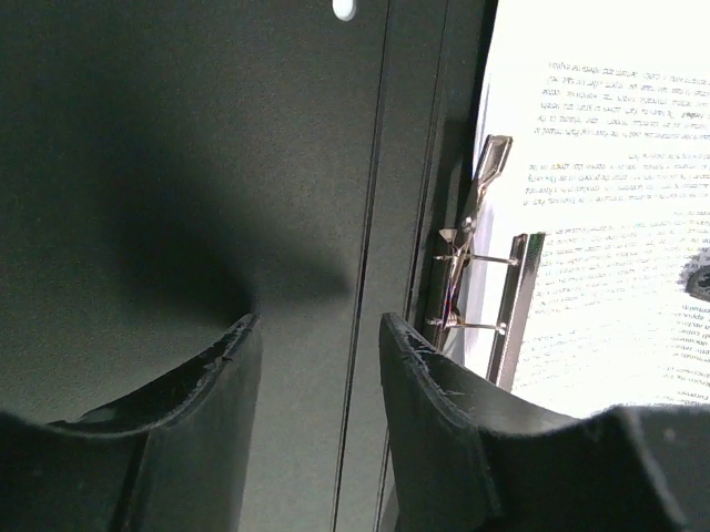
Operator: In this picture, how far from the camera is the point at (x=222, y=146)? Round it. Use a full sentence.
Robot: The estimated depth of the point at (x=222, y=146) from the camera is 5 in.
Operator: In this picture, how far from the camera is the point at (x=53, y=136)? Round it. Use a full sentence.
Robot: The estimated depth of the point at (x=53, y=136) from the camera is 4 in.
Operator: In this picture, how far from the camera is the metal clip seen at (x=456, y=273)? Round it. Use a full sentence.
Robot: The estimated depth of the metal clip seen at (x=456, y=273) from the camera is 7 in.
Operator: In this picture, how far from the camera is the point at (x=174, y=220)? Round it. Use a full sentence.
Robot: The estimated depth of the point at (x=174, y=220) from the camera is 5 in.
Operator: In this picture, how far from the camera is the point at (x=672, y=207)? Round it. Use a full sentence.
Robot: The estimated depth of the point at (x=672, y=207) from the camera is 9 in.
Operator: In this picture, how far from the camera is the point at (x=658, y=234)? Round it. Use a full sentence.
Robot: The estimated depth of the point at (x=658, y=234) from the camera is 9 in.
